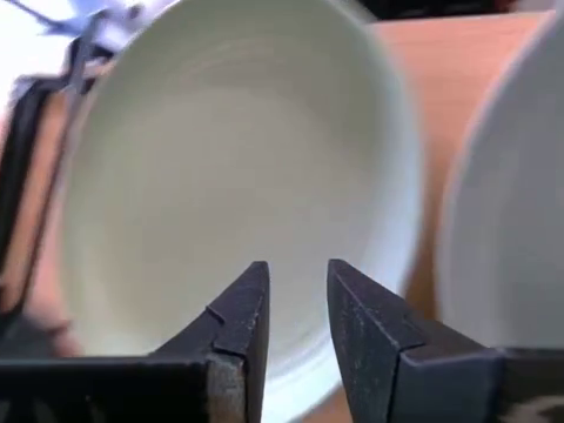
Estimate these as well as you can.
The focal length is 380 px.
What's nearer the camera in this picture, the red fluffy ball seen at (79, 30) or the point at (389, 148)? not visible
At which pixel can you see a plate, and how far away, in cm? (233, 154), 19.6 centimetres
